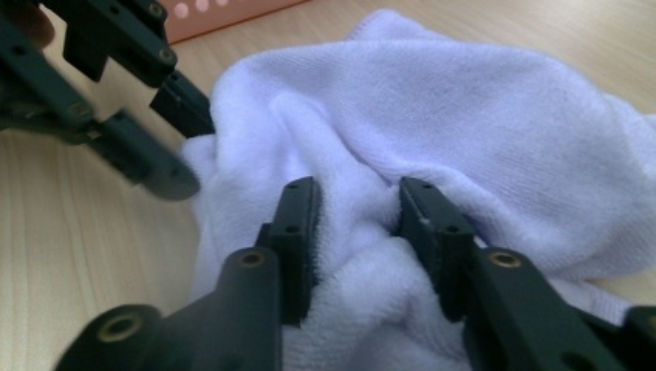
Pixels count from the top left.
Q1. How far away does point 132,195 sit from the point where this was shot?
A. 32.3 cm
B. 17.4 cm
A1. B

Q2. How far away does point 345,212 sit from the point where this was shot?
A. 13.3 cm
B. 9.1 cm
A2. B

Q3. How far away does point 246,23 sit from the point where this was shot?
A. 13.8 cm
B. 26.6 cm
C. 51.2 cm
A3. B

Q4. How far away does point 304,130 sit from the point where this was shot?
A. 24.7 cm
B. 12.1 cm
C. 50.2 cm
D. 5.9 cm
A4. B

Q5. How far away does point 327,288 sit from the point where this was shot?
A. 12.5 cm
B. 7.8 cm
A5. B

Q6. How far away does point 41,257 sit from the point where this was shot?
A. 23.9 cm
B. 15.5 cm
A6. B

